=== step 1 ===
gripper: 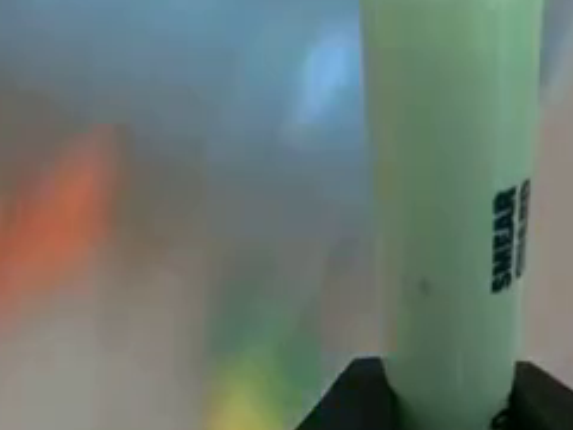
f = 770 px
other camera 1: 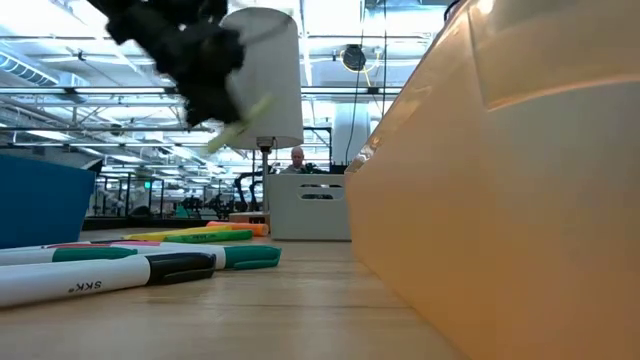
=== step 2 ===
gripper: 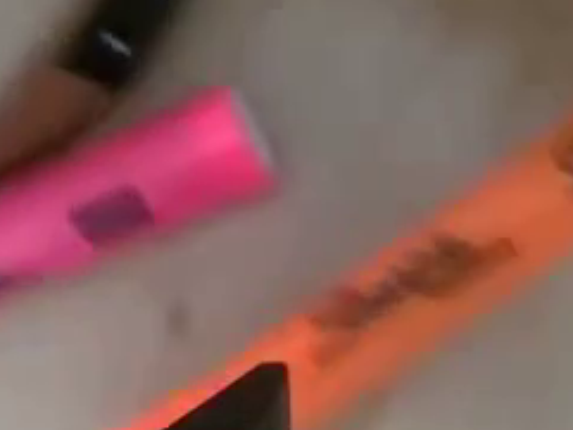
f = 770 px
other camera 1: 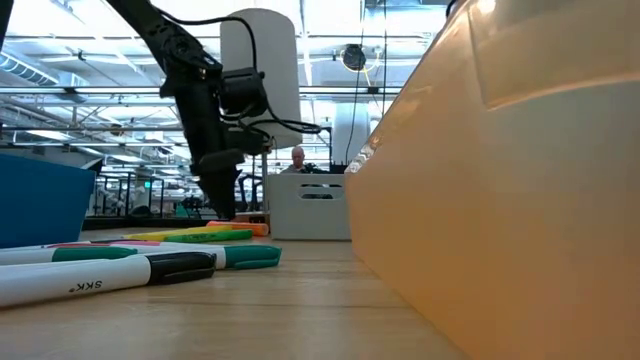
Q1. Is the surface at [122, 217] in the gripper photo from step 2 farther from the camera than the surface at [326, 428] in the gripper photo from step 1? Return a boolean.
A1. true

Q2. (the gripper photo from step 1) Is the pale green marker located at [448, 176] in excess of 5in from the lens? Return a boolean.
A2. false

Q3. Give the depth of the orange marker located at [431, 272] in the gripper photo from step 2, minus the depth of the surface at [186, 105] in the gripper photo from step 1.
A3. -5in

